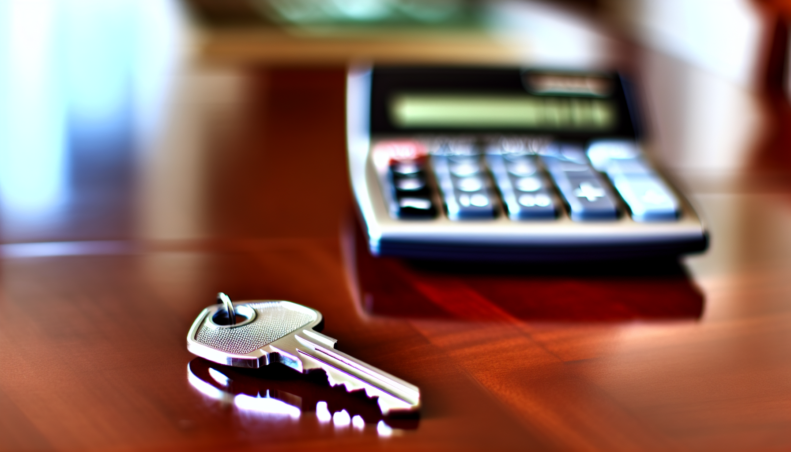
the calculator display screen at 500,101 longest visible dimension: 3 inches.
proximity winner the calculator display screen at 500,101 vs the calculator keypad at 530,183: The calculator keypad.
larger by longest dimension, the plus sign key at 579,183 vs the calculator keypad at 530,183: The calculator keypad.
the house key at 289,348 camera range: 11 inches.
